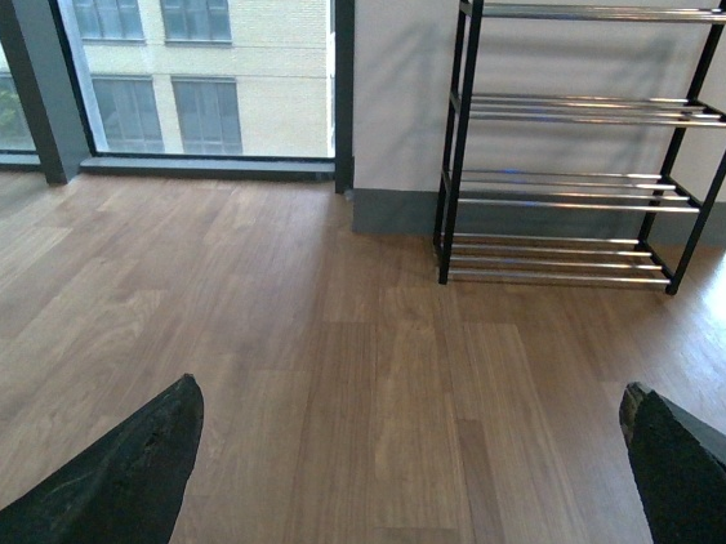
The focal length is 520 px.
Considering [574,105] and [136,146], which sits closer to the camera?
[574,105]

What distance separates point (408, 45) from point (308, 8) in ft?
2.138

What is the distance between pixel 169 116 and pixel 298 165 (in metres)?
0.498

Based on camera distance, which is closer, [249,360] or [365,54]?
[249,360]

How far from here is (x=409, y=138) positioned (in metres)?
1.194

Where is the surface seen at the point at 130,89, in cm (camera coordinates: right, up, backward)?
(-78.9, 62.0, -174.9)

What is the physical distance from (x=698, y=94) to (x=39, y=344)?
4.413 feet

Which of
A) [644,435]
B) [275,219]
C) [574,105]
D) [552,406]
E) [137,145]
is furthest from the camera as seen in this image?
[137,145]

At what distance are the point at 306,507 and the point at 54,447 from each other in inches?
14.43

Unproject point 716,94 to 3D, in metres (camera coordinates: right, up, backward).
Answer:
(0.743, 0.373, -1.083)

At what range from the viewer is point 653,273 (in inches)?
44.19

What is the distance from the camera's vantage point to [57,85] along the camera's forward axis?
1.619 meters

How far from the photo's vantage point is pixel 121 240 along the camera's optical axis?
1269 mm

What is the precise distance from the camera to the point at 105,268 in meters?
1.143

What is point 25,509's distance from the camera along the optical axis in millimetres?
64

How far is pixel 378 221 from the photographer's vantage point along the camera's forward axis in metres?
1.308

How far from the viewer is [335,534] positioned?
0.600 metres
